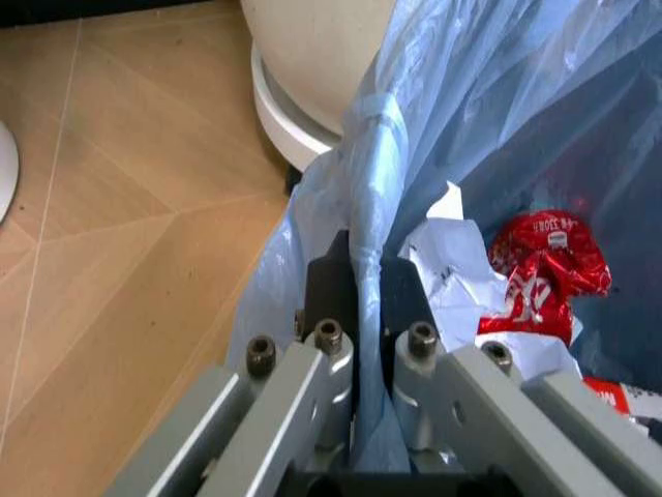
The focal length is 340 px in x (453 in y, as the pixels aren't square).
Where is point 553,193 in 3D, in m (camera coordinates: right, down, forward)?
(0.146, -0.027, 0.217)

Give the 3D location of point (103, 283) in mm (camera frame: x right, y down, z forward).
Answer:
(-330, 38, 491)

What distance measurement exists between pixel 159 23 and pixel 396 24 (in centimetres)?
80.0

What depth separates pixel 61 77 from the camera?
0.658 metres

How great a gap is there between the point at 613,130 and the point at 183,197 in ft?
1.785

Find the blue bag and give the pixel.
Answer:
[414, 134]

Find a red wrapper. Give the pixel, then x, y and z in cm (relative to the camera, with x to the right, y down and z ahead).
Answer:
(543, 270), at (13.6, 1.0, 21.1)

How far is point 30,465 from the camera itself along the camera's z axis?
400 mm

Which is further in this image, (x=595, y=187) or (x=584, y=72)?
(x=595, y=187)

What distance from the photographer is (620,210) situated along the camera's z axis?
203mm

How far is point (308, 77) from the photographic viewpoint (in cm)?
38.9

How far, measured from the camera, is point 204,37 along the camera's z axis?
723mm

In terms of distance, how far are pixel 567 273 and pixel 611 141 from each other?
60 mm

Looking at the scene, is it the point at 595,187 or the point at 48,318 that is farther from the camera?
the point at 48,318

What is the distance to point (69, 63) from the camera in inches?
26.60

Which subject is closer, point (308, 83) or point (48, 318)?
point (308, 83)

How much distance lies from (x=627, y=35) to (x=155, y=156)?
0.619 metres

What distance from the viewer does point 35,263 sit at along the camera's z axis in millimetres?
499

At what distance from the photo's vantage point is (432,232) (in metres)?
0.180
